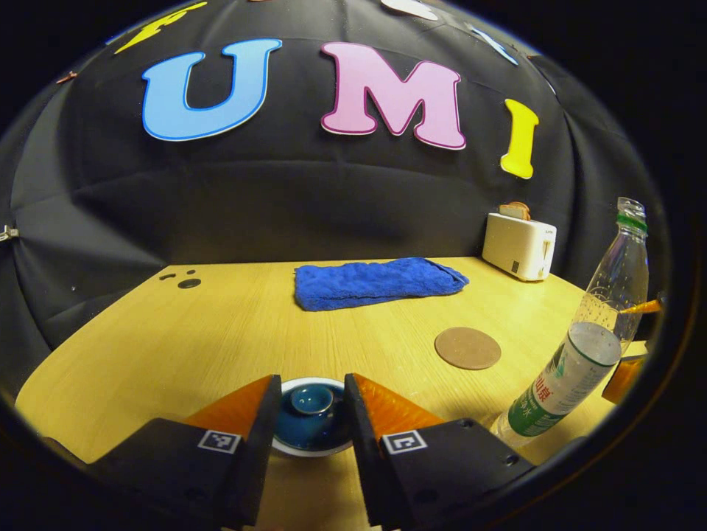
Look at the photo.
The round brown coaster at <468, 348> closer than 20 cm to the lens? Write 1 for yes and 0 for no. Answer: 0
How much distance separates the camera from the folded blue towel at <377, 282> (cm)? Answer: about 42.7 cm
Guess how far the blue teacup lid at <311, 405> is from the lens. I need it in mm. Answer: about 121 mm
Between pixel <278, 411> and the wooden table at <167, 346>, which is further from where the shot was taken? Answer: the wooden table at <167, 346>
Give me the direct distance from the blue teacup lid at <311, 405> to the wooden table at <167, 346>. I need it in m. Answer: about 0.241 m
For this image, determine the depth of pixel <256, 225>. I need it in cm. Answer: about 48.8 cm
